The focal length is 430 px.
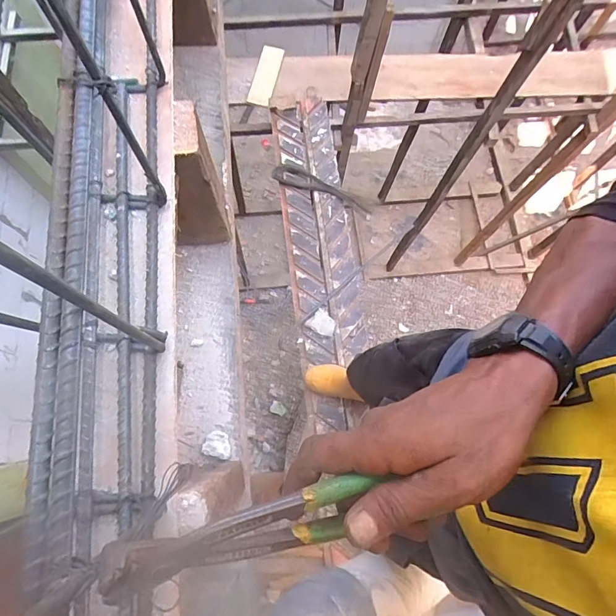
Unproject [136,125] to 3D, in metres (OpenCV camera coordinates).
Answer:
(-0.197, -0.210, 0.491)

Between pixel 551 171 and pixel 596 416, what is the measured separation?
2.368 metres

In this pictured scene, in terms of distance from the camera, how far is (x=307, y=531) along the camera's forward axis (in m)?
0.256

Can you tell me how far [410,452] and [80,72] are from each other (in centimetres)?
32.8

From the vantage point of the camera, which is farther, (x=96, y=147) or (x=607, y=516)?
(x=96, y=147)

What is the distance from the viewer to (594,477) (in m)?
0.237

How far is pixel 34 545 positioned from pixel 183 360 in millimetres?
482

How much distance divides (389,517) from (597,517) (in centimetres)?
10.5

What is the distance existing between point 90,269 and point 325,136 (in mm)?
1475

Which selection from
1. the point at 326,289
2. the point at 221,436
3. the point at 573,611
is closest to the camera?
the point at 573,611

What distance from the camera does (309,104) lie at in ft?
5.710

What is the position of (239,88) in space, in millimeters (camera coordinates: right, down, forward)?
(-298, -950, 1845)

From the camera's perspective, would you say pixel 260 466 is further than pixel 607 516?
Yes

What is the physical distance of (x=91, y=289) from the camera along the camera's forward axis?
1.372ft

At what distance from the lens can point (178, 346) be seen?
0.697 m

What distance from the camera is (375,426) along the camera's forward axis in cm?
24.6

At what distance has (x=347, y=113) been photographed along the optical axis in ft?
5.528

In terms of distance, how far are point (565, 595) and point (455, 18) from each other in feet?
7.796

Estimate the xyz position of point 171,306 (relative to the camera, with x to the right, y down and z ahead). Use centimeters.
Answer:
(-14.1, -0.2, 44.0)

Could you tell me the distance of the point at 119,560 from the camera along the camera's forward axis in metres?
0.211

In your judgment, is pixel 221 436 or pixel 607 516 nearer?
pixel 607 516

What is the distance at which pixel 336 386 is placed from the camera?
1294 millimetres

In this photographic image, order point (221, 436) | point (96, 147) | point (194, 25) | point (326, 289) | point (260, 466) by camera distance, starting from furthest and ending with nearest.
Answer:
point (260, 466), point (326, 289), point (194, 25), point (221, 436), point (96, 147)
